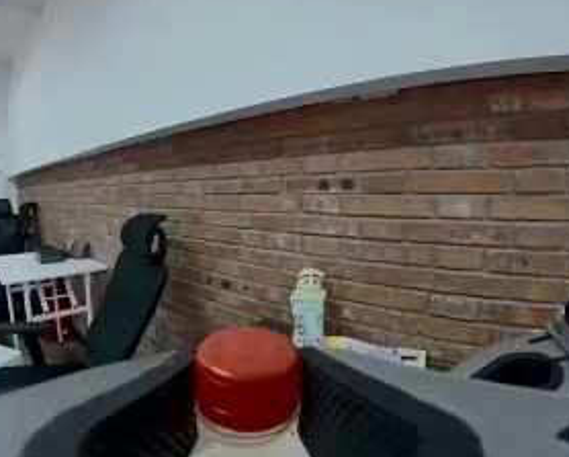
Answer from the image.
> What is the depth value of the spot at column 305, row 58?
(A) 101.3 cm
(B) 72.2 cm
B
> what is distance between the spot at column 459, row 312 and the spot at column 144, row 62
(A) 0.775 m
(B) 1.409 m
B
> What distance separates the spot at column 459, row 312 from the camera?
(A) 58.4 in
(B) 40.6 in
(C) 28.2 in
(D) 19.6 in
C
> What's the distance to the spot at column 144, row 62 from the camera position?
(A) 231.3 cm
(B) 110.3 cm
B
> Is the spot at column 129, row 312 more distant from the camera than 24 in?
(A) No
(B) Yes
B
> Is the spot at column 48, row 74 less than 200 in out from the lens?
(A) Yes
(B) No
A
